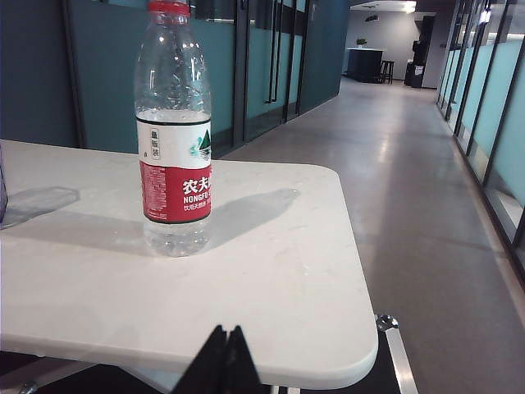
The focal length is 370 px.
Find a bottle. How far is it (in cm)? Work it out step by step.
Position in the image: (172, 86)
Edge pixels: (137, 128), (210, 128)
Apparent size = 210 - 137 = 73 px
Actual size ≈ 6.0 cm
Distance from the camera = focal length · actual size / apparent size = 370 · 6.0 / 73 = 30.4 cm
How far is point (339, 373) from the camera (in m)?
0.243
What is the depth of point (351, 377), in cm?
24.5
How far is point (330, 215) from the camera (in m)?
0.474
